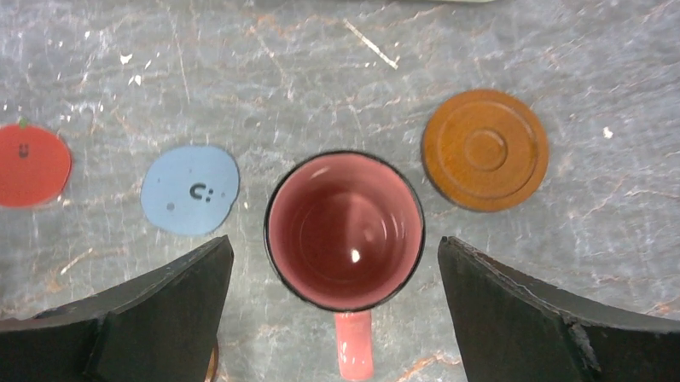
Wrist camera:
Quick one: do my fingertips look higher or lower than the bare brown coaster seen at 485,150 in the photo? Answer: lower
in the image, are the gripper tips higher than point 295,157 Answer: no
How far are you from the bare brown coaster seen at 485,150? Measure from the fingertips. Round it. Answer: 23 cm
